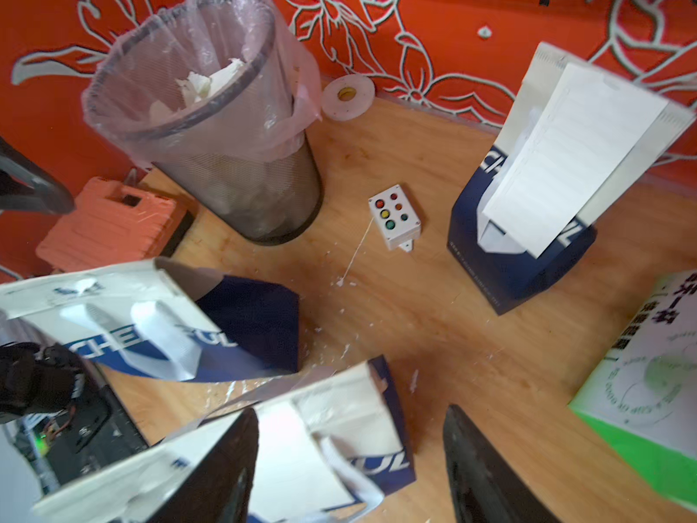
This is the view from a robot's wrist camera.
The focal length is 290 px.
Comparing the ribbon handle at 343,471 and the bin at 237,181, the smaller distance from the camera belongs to the ribbon handle.
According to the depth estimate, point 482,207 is 328 millimeters from the camera.
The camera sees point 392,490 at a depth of 251 millimeters.
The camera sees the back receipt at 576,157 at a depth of 237 millimeters.
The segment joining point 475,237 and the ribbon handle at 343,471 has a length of 268 millimeters.
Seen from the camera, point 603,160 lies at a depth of 222 millimeters.
